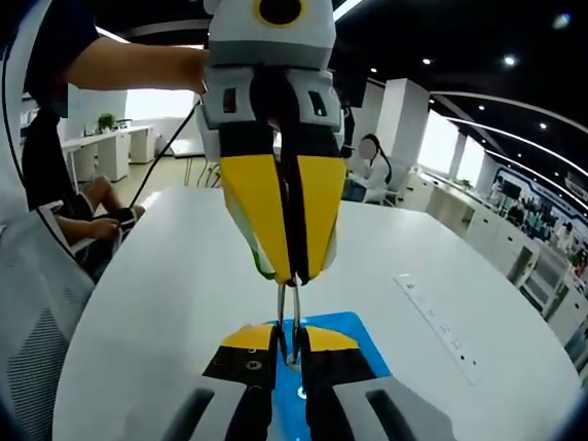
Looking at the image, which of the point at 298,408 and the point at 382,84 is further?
the point at 382,84

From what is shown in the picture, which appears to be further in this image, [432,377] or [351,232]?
[351,232]

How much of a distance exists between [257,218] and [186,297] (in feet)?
0.911

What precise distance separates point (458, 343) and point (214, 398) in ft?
1.406

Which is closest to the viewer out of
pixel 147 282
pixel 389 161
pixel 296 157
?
pixel 296 157

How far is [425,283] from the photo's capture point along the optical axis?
0.428 metres

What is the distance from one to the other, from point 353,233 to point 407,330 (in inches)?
12.79

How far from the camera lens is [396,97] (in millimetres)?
3384

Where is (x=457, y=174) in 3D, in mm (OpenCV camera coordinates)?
(4602, -1351, 4756)

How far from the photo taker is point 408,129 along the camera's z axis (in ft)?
11.581

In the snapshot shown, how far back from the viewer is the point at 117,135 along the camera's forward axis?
86.14 inches

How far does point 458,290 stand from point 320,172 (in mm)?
563

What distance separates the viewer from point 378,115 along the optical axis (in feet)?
13.543

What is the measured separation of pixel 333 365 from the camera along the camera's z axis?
2.71 inches

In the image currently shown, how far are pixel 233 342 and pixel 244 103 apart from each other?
11.2 cm

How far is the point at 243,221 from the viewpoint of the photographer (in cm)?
7.7

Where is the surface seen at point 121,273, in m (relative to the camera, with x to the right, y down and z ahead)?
(-0.290, 0.087, 0.275)

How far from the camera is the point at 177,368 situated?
0.586ft

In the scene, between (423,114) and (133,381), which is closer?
(133,381)

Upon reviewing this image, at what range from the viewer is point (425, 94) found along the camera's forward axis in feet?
10.547

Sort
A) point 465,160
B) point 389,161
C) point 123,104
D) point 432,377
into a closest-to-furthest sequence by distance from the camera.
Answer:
point 432,377 → point 389,161 → point 123,104 → point 465,160

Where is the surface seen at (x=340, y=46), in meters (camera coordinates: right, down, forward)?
(0.822, -3.044, 2.843)

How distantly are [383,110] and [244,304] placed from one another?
4.610 m
